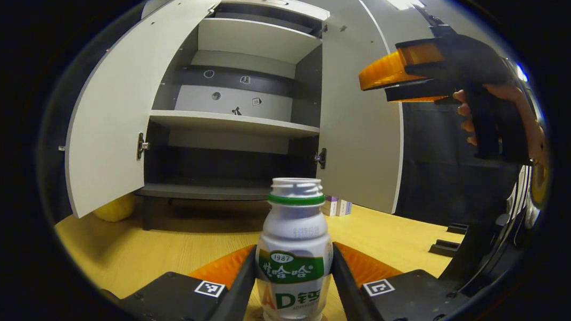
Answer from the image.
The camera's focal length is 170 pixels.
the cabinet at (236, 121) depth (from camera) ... 39 centimeters
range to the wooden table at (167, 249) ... 25 centimeters
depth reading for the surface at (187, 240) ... 32 centimeters
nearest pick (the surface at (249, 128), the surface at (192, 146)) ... The surface at (249, 128)
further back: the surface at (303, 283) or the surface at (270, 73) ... The surface at (270, 73)
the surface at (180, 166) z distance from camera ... 57 centimeters
